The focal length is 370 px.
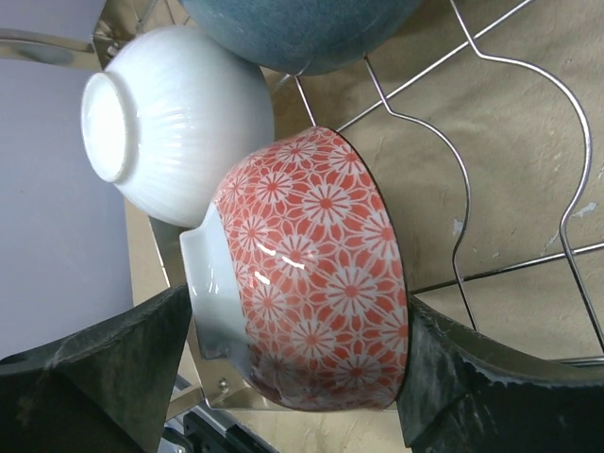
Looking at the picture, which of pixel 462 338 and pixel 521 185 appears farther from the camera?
pixel 521 185

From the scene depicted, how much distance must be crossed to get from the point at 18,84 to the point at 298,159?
45.1 cm

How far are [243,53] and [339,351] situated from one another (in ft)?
0.433

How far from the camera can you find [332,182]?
10.2 cm

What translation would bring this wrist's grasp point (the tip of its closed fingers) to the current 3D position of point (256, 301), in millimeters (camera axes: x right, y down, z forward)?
(-6, -5, -48)

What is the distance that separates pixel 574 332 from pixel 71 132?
522mm

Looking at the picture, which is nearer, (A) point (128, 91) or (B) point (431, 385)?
(B) point (431, 385)

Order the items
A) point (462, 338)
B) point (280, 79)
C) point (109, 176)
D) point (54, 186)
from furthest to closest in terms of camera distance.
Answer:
1. point (54, 186)
2. point (280, 79)
3. point (109, 176)
4. point (462, 338)

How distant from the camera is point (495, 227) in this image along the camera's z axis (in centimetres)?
17.6

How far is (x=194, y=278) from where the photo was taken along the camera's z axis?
0.110 m

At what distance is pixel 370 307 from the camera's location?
95 mm

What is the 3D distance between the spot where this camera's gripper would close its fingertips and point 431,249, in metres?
0.093

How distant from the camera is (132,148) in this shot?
0.576ft

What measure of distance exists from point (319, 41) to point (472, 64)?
8.0 cm

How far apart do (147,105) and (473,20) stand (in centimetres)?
15.7

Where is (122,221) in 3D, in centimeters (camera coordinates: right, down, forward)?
(-25.5, -1.2, 50.5)

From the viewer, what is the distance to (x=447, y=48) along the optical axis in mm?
178

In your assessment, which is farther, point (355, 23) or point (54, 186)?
point (54, 186)

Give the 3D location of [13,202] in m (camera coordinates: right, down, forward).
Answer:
(-0.335, -0.031, 0.415)

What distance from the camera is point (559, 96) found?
0.499 ft

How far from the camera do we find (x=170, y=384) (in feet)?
0.396

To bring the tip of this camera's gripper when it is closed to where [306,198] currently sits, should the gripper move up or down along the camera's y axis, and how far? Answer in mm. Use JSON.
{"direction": "up", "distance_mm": 33}

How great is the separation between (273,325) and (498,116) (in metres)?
0.142

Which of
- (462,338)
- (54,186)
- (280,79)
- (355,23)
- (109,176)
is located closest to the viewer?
(462,338)

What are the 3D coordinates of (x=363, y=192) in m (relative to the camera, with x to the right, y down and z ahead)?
(0.015, -0.010, 0.099)

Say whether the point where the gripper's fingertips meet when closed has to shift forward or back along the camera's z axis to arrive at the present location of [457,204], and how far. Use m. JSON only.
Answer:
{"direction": "forward", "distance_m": 0.038}

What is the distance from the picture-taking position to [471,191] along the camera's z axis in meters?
0.181
